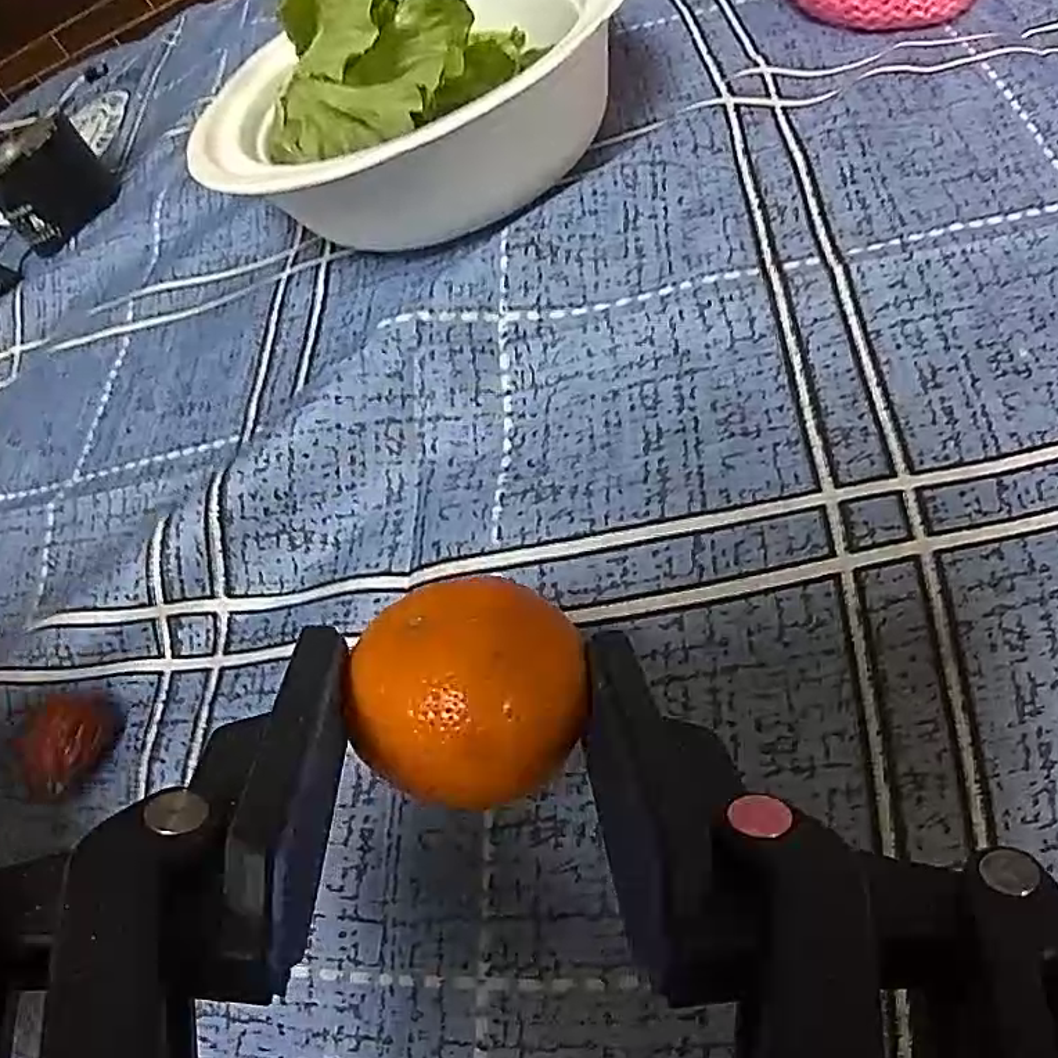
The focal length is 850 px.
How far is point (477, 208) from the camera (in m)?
0.23
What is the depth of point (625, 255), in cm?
21.8
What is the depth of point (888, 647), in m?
0.13
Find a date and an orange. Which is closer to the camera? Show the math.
Date: pixel (64, 740), depth ≈ 18.4 cm
Orange: pixel (465, 691), depth ≈ 10.2 cm
Compare the depths: 10.2 < 18.4
Closer to the camera: orange
